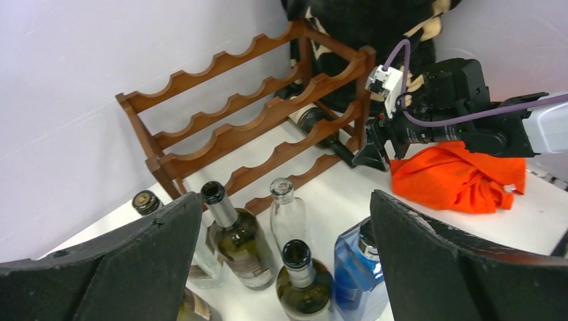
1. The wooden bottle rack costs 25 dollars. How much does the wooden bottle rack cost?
25 dollars
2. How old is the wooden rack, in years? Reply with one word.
Unknown
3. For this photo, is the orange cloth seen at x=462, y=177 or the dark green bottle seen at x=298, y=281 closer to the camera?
The dark green bottle.
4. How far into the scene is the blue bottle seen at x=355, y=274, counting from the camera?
About 29.6 cm.
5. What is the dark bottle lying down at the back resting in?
The wooden rack
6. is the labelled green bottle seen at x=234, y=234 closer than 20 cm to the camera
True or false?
False.
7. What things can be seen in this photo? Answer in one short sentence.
There are several bottles, a wooden rack, an orange cloth, and a black robot gripper with a purple cable on a white surface.
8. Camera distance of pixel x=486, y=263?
About 6.2 cm.
